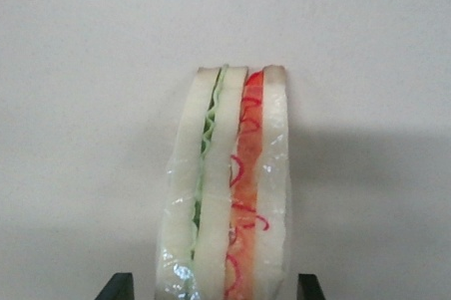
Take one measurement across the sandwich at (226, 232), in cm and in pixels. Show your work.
Actual size: about 4.8 cm
Endpoints: (160, 228), (288, 236)
Size in the image = sqrt((288 - 160)^2 + (236 - 228)^2) = 128 px
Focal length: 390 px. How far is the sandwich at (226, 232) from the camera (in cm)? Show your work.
Distance = focal length * actual size / size in the image = 390 * 4.8 / 128 = 14.6 cm
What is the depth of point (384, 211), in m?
0.220
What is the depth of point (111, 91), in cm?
20.6
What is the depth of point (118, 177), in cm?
21.9
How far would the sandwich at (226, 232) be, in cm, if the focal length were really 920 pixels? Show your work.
Distance = focal length * actual size / size in the image = 920 * 4.8 / 128 = 34.5 cm
